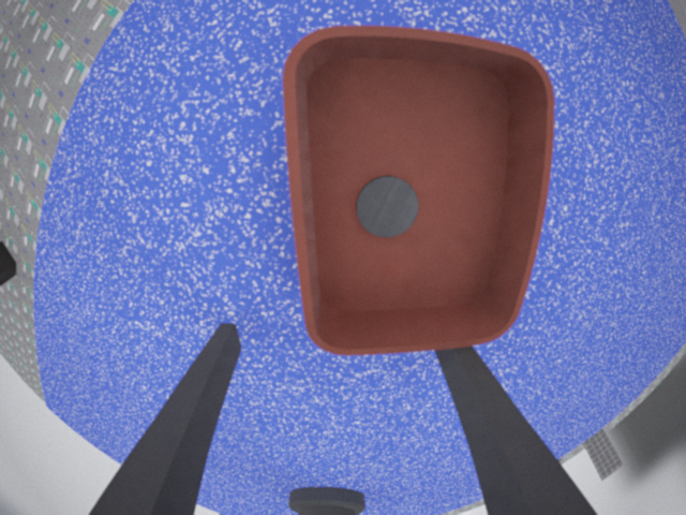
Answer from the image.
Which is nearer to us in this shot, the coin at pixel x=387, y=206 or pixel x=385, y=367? The closer one is the coin at pixel x=387, y=206.
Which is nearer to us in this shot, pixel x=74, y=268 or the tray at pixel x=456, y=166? The closer one is the tray at pixel x=456, y=166.
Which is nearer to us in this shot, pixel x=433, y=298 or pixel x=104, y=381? The closer one is pixel x=433, y=298.
